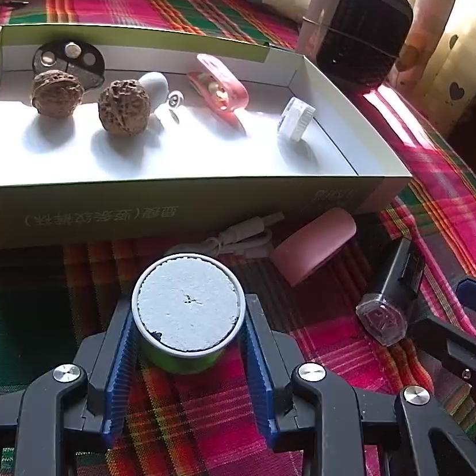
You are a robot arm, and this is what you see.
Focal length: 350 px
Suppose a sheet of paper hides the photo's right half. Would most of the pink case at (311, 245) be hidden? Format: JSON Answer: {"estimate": "yes"}
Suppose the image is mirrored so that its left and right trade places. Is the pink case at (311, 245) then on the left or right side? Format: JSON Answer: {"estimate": "left"}
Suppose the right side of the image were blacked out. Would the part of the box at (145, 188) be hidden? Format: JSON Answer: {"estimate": "no"}
